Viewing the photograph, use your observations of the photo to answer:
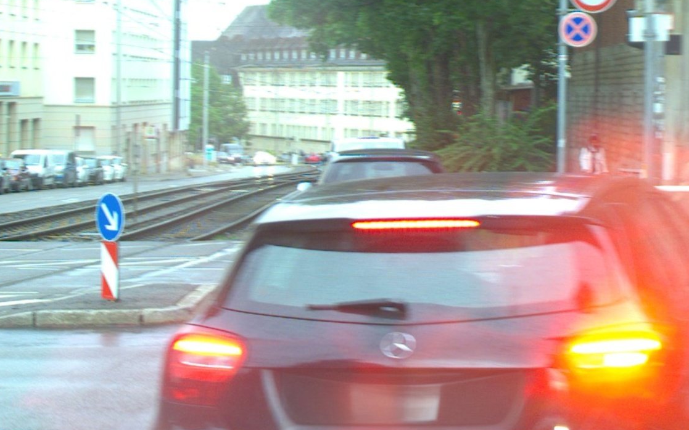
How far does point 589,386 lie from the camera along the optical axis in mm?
5802

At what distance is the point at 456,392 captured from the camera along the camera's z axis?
5.72 meters

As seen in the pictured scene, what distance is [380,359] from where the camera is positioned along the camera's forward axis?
5.85 metres

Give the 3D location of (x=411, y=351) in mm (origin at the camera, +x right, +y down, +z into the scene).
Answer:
(185, 375, 5853)

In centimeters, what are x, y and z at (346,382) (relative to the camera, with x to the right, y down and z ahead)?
(1, 46, 584)

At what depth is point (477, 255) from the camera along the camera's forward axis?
5872mm

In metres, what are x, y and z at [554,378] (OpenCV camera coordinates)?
(0.58, 0.45, 5.83)

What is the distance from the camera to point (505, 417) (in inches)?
228

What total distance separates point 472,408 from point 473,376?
89mm

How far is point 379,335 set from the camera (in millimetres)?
5776

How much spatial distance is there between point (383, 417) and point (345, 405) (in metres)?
0.11

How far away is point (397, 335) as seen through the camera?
19.2ft

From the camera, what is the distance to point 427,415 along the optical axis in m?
5.89

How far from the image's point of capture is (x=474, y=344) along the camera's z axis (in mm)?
5821

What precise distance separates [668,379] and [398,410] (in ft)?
2.45

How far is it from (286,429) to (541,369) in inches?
28.5

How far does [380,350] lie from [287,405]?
33 cm

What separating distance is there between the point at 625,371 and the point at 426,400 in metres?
0.58
